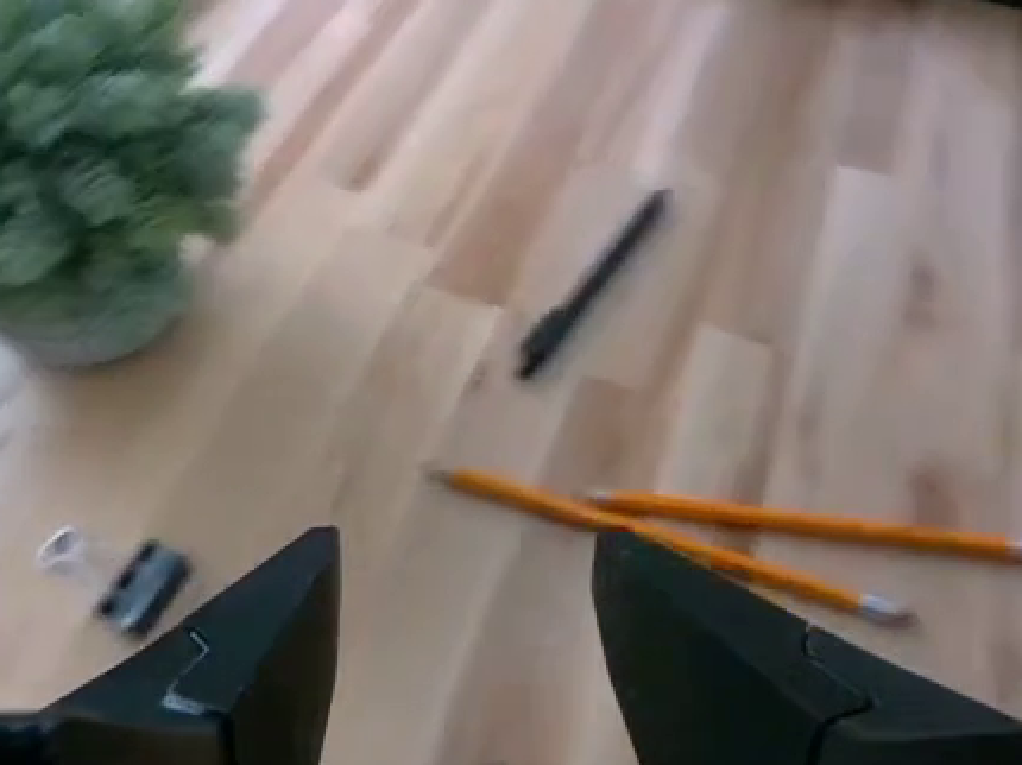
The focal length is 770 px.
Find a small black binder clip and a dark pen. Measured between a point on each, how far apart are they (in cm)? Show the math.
Small black binder clip: at (141, 583), depth ≈ 28.1 cm
Dark pen: at (592, 281), depth ≈ 37.1 cm
Offset across the image ≈ 22.6 cm
Depth offset = 37.1 - 28.1 = 9.0 cm
Total distance = √(offset across the image² + depth offset²) = √(22.6² + 9.0²) = 24.3 cm
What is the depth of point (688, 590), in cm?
8.3
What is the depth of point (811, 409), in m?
0.335
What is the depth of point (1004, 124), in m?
0.439
